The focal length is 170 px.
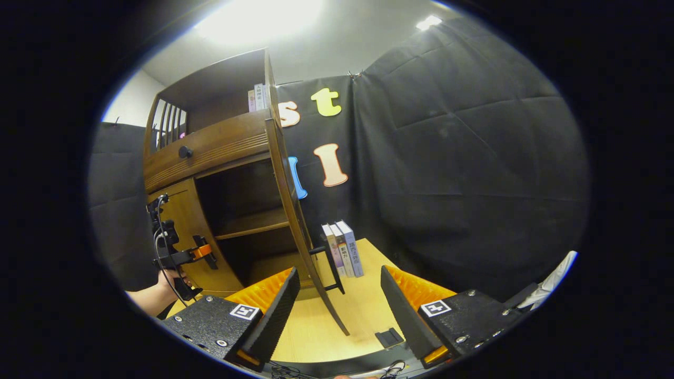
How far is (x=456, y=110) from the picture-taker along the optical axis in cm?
40.3

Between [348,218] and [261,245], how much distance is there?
59.4cm

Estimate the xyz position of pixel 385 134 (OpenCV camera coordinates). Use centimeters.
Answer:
(25.0, -35.6, 81.9)

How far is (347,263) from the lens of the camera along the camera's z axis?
61.0 cm

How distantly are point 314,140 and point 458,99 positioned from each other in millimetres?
849

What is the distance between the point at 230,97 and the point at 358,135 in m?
0.84

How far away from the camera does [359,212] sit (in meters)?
1.15

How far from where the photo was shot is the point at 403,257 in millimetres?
892

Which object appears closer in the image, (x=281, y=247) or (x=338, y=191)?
(x=281, y=247)

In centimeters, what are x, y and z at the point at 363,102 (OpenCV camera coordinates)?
(16.4, -67.5, 94.4)

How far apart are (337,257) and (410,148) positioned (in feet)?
1.99

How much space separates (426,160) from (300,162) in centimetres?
70.3

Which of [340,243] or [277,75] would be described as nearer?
[340,243]

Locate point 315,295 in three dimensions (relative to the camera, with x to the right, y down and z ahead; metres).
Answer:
(-0.086, 0.432, 0.526)

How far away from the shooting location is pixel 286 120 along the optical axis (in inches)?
37.39

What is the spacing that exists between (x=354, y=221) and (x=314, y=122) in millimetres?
797

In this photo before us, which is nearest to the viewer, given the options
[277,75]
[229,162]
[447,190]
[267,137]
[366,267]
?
[267,137]

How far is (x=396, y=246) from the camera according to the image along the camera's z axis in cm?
94.2

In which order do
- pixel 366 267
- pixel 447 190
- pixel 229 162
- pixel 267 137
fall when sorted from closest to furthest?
1. pixel 267 137
2. pixel 229 162
3. pixel 447 190
4. pixel 366 267

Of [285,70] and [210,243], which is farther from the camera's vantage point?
[285,70]

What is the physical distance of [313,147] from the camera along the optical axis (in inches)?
39.92

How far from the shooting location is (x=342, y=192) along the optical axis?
109.2cm

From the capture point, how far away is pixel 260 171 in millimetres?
693
